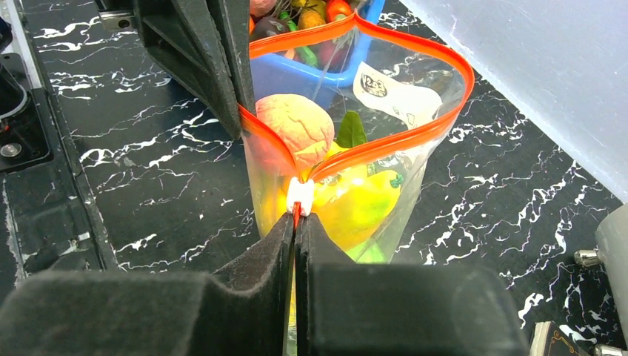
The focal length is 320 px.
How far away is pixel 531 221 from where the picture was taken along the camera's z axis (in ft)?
1.55

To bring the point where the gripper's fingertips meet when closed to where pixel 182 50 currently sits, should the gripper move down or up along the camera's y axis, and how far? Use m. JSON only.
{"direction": "up", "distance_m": 0.084}

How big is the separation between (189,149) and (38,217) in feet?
0.58

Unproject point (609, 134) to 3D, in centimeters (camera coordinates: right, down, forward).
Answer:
(49.6, -7.8, 53.3)

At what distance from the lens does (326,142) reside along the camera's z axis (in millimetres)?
237

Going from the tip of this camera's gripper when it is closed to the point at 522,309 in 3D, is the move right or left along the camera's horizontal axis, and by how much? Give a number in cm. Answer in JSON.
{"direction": "right", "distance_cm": 2.8}

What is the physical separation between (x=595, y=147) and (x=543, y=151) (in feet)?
0.28

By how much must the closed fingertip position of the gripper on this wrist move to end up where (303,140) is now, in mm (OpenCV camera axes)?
(0, -46, 79)

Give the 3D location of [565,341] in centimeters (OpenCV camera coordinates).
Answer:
(29.1, 18.6, 36.8)

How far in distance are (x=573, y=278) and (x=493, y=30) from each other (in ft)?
1.54

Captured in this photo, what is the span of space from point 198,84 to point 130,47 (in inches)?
16.70

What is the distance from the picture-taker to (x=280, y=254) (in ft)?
0.32

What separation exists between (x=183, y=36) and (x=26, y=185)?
0.34 m

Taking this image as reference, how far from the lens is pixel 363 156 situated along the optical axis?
154 mm

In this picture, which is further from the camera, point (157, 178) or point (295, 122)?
point (157, 178)

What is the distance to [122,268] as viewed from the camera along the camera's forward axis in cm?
33.6

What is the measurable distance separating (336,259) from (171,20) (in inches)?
6.12

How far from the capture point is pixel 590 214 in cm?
50.3

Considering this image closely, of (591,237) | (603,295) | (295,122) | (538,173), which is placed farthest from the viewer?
(538,173)

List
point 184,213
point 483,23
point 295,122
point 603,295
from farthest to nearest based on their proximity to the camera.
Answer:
1. point 483,23
2. point 603,295
3. point 184,213
4. point 295,122

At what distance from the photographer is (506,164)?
1.726 feet

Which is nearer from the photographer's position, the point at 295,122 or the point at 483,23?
the point at 295,122

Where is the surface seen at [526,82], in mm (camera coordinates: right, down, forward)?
(406, -188, 607)

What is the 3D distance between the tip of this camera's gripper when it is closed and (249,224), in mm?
250

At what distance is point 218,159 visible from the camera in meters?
0.43

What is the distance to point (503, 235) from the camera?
449 millimetres

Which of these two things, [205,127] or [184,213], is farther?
[205,127]
